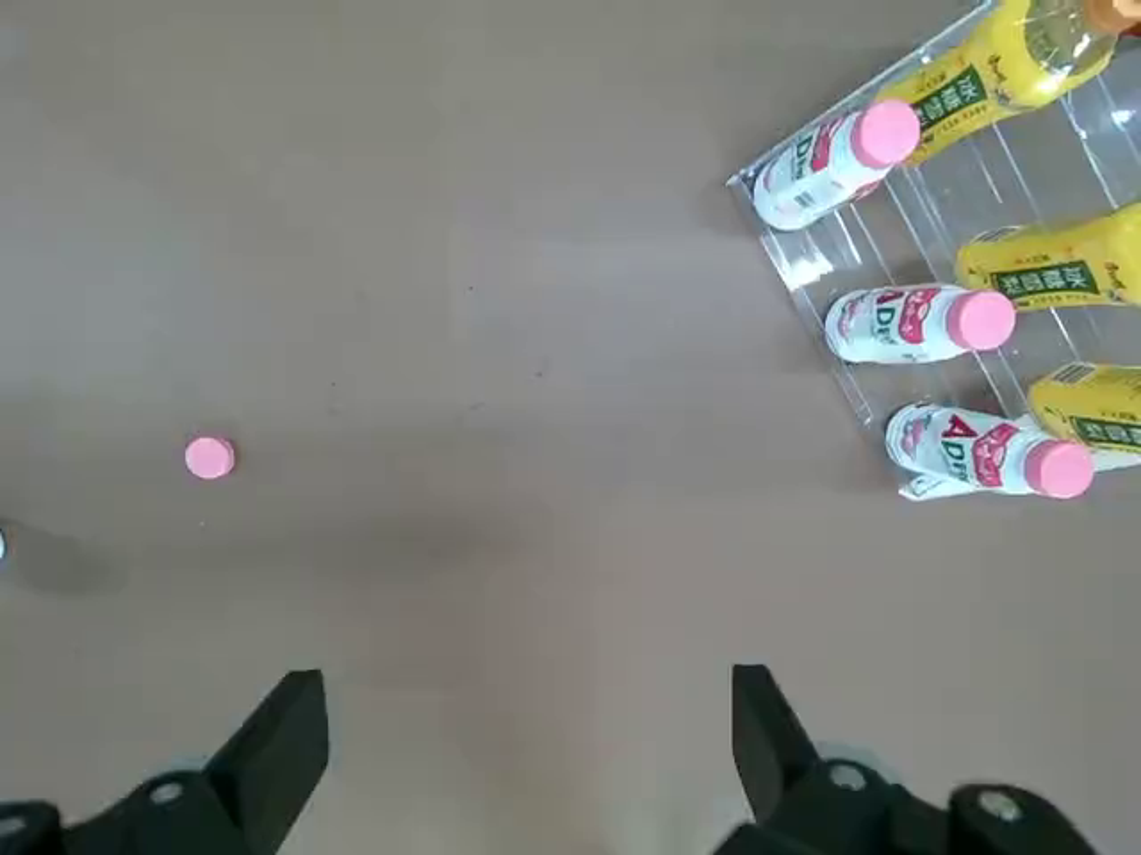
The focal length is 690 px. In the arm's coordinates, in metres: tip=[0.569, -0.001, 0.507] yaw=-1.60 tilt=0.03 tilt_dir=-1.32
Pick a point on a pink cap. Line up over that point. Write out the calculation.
Pink cap: at (885, 138)
Where the gripper would land: (549, 432)
Error right in the picture ≈ 0.219 m
Error up in the picture ≈ 0.209 m
Picture right, in the arm's axes = (cos(yaw), sin(yaw)) = (cos(-1.60), sin(-1.60)) = (-0.029, -1.000)
Picture up, in the arm's axes = (-sin(yaw), cos(yaw)) = (1.000, -0.029)
Move = error right · picture right + error up · picture up = 0.219 · (-0.029, -1.000) + 0.209 · (1.000, -0.029) = (0.203, -0.225) m
Goal = tip + move = (0.569, -0.001) + (0.203, -0.225) = (0.772, -0.226) m
Length of the move = √(0.203² + (-0.225)²) = 0.303 m
Lined up before the move (within 0.02 m)? 0.303 ≥ 0.02, so no
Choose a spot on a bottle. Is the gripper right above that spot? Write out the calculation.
Bottle: at (924, 321)
Where the gripper would land: (549, 432)
Error right in the picture ≈ 0.270 m
Error up in the picture ≈ 0.094 m
Picture right, in the arm's axes = (cos(yaw), sin(yaw)) = (cos(-1.60), sin(-1.60)) = (-0.029, -1.000)
Picture up, in the arm's axes = (-sin(yaw), cos(yaw)) = (1.000, -0.029)
Move = error right · picture right + error up · picture up = 0.270 · (-0.029, -1.000) + 0.094 · (1.000, -0.029) = (0.086, -0.273) m
Goal = tip + move = (0.569, -0.001) + (0.086, -0.273) = (0.655, -0.274) m
Length of the move = √(0.086² + (-0.273)²) = 0.286 m
Lined up (within 0.02 m)? 0.286 ≥ 0.02, so no
